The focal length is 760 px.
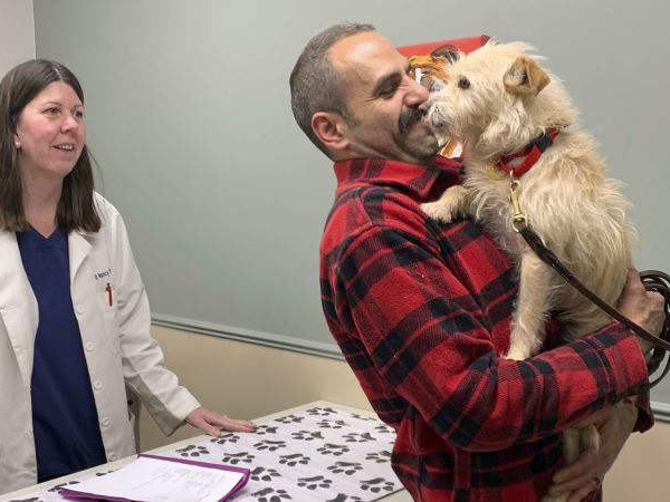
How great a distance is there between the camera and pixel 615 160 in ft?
5.85

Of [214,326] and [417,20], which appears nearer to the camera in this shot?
[417,20]

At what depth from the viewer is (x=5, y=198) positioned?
6.48ft

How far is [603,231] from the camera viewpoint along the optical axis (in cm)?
122

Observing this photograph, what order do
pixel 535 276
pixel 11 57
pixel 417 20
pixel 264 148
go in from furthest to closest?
pixel 11 57
pixel 264 148
pixel 417 20
pixel 535 276

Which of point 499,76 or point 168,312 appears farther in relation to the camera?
point 168,312

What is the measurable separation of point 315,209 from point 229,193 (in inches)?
16.6

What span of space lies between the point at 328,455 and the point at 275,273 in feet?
2.56

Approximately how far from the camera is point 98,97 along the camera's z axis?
3139mm

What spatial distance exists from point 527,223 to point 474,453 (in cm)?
36

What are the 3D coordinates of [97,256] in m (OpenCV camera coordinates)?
(-0.68, 0.01, 2.14)

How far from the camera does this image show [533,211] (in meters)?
1.21

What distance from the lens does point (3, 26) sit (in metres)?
3.33

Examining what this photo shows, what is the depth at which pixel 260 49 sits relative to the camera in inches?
98.4

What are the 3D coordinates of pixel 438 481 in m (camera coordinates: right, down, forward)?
(0.16, 0.35, 1.16)

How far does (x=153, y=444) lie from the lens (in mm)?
3063

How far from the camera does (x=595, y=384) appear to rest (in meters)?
1.06

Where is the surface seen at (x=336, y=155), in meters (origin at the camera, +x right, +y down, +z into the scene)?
(0.00, -0.17, 1.36)

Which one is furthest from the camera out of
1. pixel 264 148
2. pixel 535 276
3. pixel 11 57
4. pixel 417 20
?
pixel 11 57

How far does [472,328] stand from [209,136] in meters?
1.83

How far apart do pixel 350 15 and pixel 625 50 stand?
2.69ft

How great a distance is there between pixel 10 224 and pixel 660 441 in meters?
1.66
